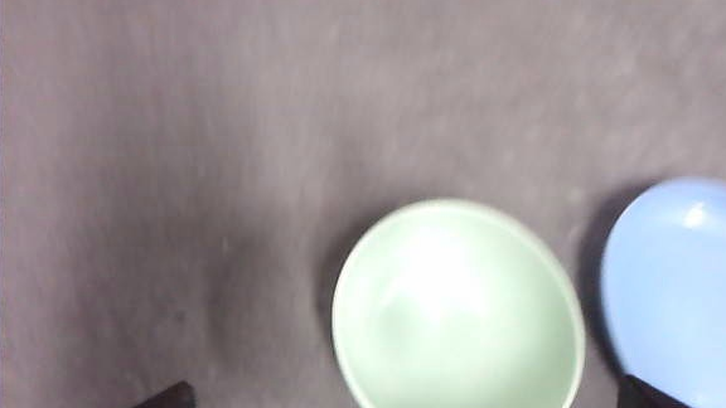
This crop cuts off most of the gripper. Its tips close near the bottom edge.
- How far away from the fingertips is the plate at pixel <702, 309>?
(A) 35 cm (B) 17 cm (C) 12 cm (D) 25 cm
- (A) 35 cm
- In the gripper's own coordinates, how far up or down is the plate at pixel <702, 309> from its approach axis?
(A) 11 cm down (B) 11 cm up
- (A) 11 cm down
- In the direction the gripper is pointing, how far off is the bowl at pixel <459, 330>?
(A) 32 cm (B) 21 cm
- (B) 21 cm
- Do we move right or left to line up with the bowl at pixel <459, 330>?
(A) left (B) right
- (B) right
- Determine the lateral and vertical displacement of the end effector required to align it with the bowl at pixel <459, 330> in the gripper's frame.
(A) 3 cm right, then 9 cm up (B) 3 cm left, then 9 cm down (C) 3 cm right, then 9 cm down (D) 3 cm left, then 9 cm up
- (C) 3 cm right, then 9 cm down
